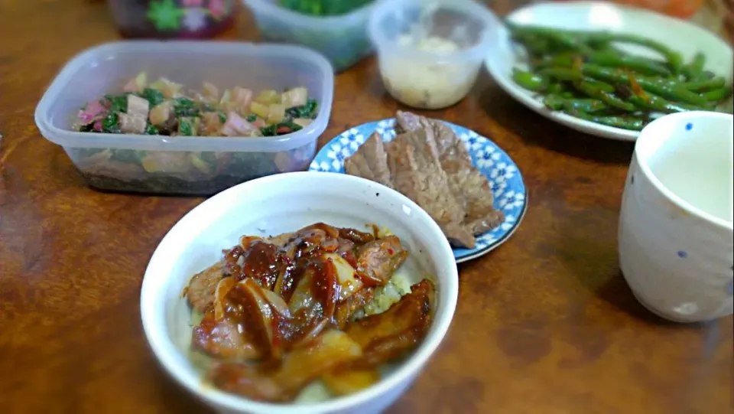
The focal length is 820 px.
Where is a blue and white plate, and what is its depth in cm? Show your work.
Location: (480, 158)
Edge pixels: (336, 137), (524, 203)
Span in pixels = √((524 − 336)² + (203 − 137)²) = 199 px
Real span ≈ 10.5 cm
Distance = focal length × real span ÷ span in pixels = 820 × 10.5 ÷ 199 = 43.3 cm
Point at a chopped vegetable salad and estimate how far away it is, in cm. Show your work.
Location: (198, 111)
Edge pixels: (81, 111), (317, 111)
Span in pixels = 317 − 81 = 236 px
Real span ≈ 12.9 cm
Distance = focal length × real span ÷ span in pixels = 820 × 12.9 ÷ 236 = 44.8 cm
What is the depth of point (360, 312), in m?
0.34
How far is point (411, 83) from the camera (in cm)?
49.3
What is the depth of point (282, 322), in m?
0.32
